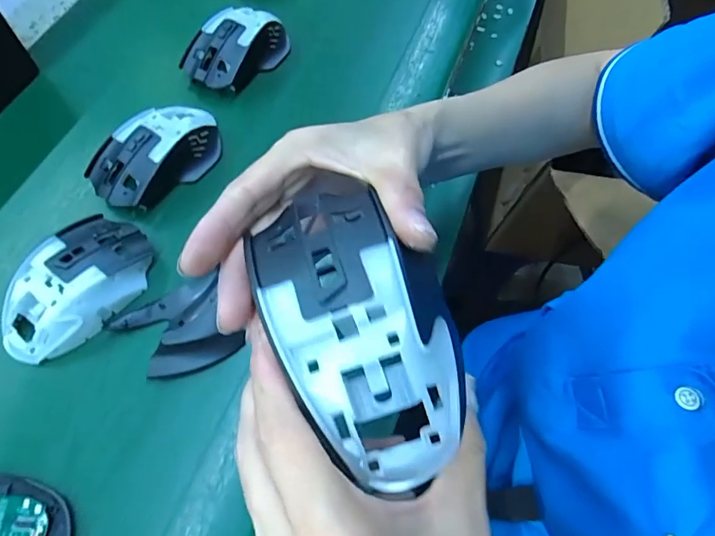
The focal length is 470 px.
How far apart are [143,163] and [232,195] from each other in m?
0.210

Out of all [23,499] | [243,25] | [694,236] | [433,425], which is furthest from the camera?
[243,25]

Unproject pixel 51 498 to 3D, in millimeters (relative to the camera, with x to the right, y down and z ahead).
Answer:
(-185, 139, 272)

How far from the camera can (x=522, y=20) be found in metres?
0.493

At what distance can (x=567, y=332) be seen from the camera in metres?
0.273

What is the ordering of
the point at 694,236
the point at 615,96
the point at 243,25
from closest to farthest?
the point at 694,236 < the point at 615,96 < the point at 243,25

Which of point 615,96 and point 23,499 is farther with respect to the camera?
point 615,96

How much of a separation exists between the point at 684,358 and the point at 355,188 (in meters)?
0.166

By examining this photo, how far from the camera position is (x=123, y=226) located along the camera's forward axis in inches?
13.65

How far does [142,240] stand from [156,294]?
0.042 metres

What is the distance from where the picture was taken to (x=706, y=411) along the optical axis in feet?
0.686

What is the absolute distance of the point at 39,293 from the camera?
303 millimetres

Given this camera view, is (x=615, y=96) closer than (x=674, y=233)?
No

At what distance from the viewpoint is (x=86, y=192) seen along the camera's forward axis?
379mm

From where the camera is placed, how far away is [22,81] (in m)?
0.420

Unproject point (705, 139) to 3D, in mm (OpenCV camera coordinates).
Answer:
(191, -71, 269)

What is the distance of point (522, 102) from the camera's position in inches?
12.48

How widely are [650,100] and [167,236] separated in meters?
0.349

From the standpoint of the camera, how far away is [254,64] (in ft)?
1.427

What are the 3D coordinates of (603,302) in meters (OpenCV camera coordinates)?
(0.132, 0.018, 0.261)

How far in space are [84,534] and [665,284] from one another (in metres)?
0.347

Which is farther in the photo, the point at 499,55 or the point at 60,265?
the point at 499,55

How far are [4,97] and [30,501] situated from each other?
1.134 feet
